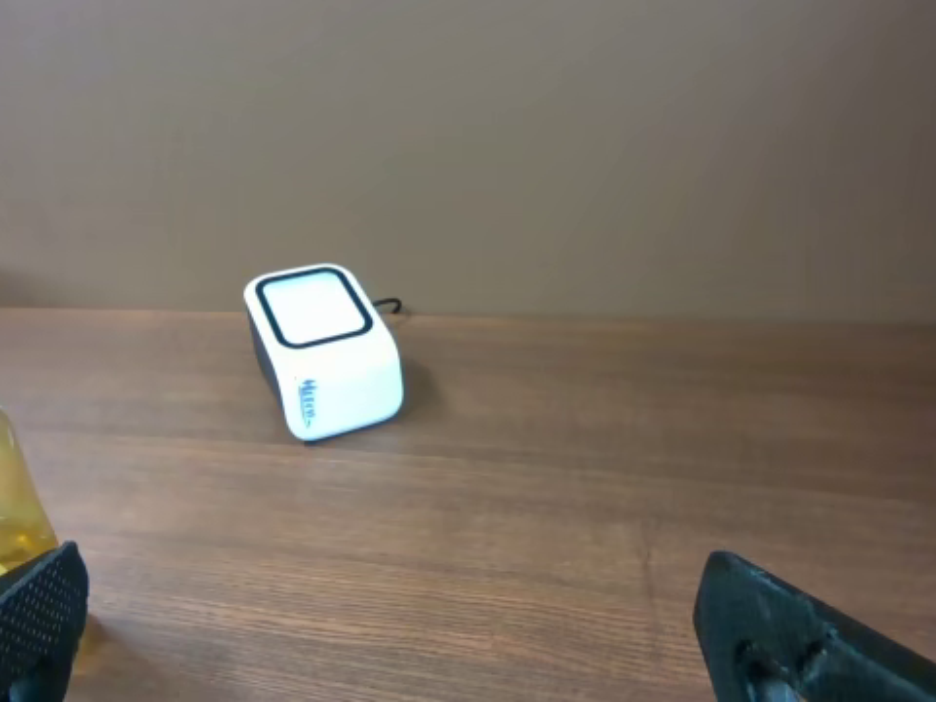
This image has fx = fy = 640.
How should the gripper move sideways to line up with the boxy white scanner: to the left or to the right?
left
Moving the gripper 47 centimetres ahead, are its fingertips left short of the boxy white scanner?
nope
